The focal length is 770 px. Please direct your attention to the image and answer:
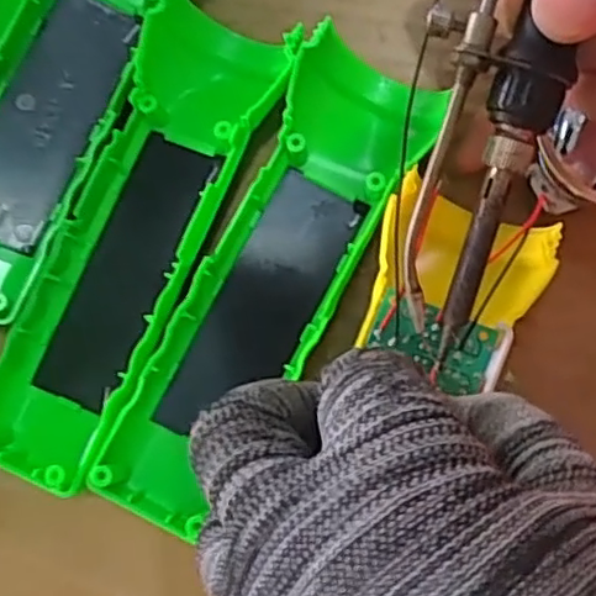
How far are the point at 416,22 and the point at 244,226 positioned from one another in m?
0.103

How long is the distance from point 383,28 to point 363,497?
19.9 cm

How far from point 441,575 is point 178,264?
0.475 feet

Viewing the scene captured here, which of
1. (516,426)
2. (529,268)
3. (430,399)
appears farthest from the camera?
(529,268)

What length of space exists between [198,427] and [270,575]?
4.2 cm

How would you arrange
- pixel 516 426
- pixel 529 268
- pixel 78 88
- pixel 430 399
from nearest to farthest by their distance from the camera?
pixel 430 399, pixel 516 426, pixel 529 268, pixel 78 88

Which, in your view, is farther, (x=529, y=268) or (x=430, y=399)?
(x=529, y=268)

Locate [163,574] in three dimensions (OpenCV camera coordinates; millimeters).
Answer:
(-41, 86, 238)

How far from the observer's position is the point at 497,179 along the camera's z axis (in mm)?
205

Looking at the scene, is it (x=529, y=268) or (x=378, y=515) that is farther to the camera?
(x=529, y=268)

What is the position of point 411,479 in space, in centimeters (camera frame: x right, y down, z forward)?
(2.0, 3.2, 13.2)

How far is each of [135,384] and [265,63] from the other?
12.2 cm

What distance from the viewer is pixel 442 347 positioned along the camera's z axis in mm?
216

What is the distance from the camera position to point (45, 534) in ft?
0.797

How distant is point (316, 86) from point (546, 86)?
84 millimetres

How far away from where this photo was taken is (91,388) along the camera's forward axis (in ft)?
0.831

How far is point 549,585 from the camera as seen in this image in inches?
4.67

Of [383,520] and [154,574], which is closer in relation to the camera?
[383,520]

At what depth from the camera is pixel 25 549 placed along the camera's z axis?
0.797 feet

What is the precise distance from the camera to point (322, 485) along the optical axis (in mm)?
140

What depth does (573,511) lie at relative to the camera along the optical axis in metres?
0.132

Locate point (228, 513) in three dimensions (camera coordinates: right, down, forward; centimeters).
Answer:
(-1.4, 4.3, 15.4)

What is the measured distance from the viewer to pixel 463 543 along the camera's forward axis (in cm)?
12.3
